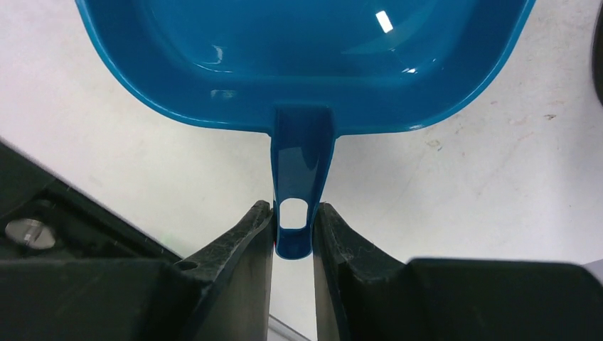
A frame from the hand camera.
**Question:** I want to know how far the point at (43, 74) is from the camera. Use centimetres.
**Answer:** 15.0 cm.

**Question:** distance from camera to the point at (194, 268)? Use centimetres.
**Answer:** 6.9 cm.

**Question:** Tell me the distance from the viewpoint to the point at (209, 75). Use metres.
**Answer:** 0.109 m.

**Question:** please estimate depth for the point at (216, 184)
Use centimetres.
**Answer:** 20.4 cm.

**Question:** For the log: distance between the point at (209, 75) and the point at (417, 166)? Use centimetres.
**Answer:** 14.9 cm.

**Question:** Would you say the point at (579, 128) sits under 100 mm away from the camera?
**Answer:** No.

